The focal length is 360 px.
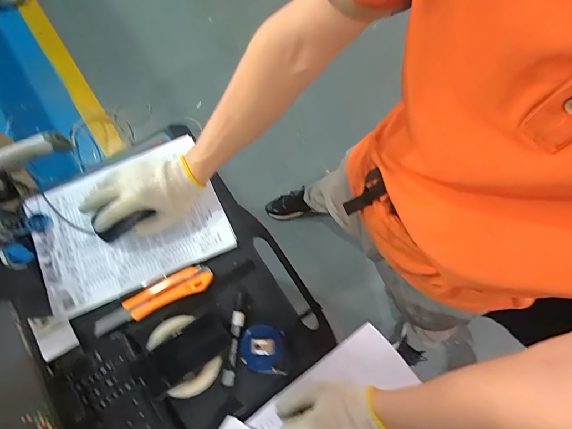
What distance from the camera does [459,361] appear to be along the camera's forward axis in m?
1.269

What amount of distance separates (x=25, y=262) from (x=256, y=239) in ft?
1.145

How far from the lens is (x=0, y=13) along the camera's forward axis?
70.27 inches

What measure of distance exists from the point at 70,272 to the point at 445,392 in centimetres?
55.2

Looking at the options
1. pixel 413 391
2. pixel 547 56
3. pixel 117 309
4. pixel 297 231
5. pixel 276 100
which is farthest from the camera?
pixel 297 231

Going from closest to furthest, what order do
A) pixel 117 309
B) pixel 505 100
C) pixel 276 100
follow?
pixel 505 100 → pixel 276 100 → pixel 117 309

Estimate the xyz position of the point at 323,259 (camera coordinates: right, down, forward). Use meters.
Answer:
(0.150, 0.181, 1.441)

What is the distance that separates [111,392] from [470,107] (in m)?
0.566

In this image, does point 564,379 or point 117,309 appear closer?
point 564,379

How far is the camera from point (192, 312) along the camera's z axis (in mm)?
547

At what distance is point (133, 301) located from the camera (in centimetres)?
54.7

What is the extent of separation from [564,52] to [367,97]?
48.96 inches

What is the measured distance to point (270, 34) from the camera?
41.7cm

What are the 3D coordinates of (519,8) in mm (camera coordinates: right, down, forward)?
(156, -138, 240)

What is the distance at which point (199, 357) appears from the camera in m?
0.607

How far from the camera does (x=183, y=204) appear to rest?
58.4cm

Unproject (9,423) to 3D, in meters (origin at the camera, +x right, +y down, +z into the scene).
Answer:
(-0.406, 0.307, 0.527)

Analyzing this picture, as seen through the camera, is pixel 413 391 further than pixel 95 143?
No

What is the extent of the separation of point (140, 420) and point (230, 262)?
252mm

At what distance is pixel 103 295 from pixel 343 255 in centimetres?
103.3

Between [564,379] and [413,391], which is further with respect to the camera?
[413,391]

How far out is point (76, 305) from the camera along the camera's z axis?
552 millimetres

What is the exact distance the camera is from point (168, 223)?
0.576 m
